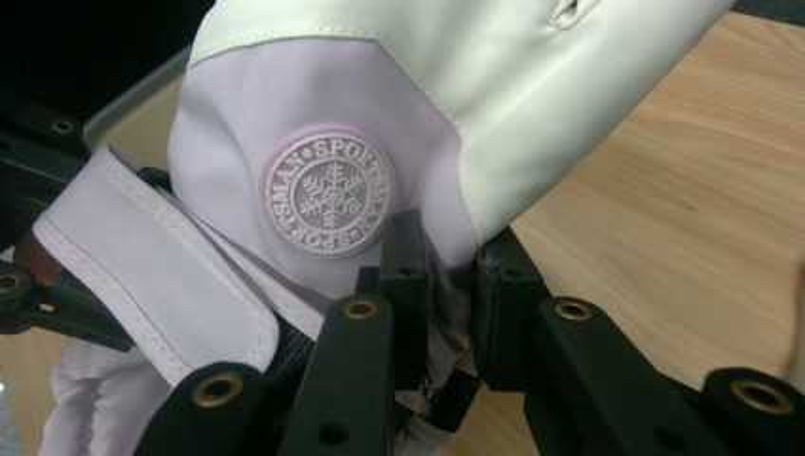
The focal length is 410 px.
Prompt: How much distance separates the camera from the snowflake badge?
A. 3.4 in
B. 1.6 in
Response: A

Prompt: Can I get the width of the snowflake badge?
Response: 1.0 in.

